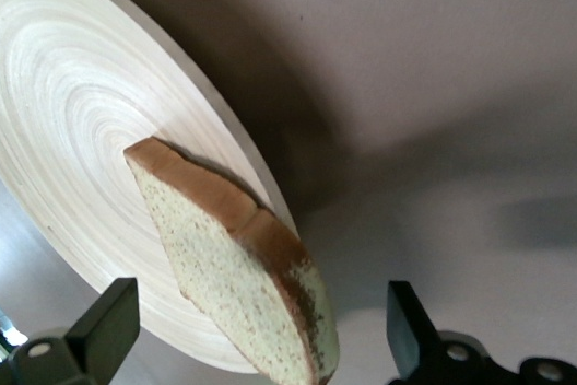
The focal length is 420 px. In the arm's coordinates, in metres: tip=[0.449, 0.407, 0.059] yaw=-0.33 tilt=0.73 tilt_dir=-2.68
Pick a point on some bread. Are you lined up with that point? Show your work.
Bread: pixel (237, 281)
Going straight down, the gripper lands at: (266, 289)
Error right in the image ≈ -0.020 m
Error up in the image ≈ -0.016 m
Image right, in the arm's axes = (cos(yaw), sin(yaw)) = (cos(-0.33), sin(-0.33)) = (0.946, -0.324)
Image up, in the arm's axes = (-sin(yaw), cos(yaw)) = (0.324, 0.946)
Move = error right * image right + error up * image up = -0.020 * (0.946, -0.324) + (-0.016) * (0.324, 0.946) = (-0.024, -0.009) m
New position = tip + move = (0.449, 0.407) + (-0.024, -0.009) = (0.425, 0.398) m
Distance to move = sqrt((-0.024)^2 + (-0.009)^2) = 0.026 m
Lined up (within 0.02 m)? 0.026 >= 0.02, so no
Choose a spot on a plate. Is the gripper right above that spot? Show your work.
Plate: pixel (40, 112)
Going straight down, the gripper lands at: (266, 289)
Error right in the image ≈ -0.217 m
Error up in the image ≈ -0.010 m (measured parallel to the ground, though from here the point appears above the landing spot)
Image right, in the arm's axes = (cos(yaw), sin(yaw)) = (cos(-0.33), sin(-0.33)) = (0.946, -0.324)
Image up, in the arm's axes = (-sin(yaw), cos(yaw)) = (0.324, 0.946)
Move = error right * image right + error up * image up = -0.217 * (0.946, -0.324) + (-0.010) * (0.324, 0.946) = (-0.209, 0.061) m
New position = tip + move = (0.449, 0.407) + (-0.209, 0.061) = (0.240, 0.468) m
Distance to move = sqrt((-0.209)^2 + 0.061^2) = 0.218 m
Lined up (within 0.02 m)? 0.218 >= 0.02, so no
